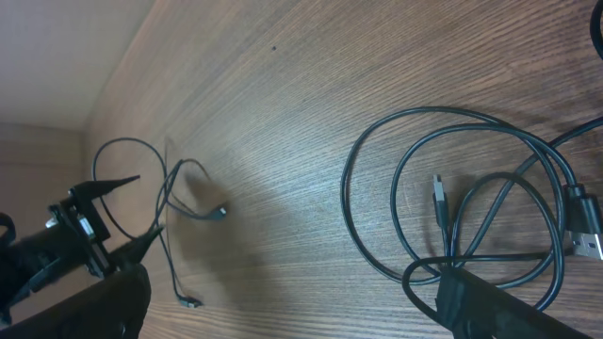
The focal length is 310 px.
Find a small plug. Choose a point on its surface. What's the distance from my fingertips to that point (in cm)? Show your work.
Where the fingertips would meet: pixel (297, 280), depth ~ 9.5 cm
Small plug: pixel (585, 220), depth ~ 13.7 cm
Ahead = object depth - fingertip depth = 13.7 - 9.5 = 4.2 cm
Right of the fingertips ~ 13.0 cm
Down from the fingertips ~ -1.1 cm
Distance = sqrt(ahead**2 + right**2 + down**2) = sqrt(4.2**2 + 13.0**2 + (-1.1)**2) = 13.7 cm
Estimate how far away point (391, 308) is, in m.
0.216
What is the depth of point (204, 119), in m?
0.400
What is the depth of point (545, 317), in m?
0.063
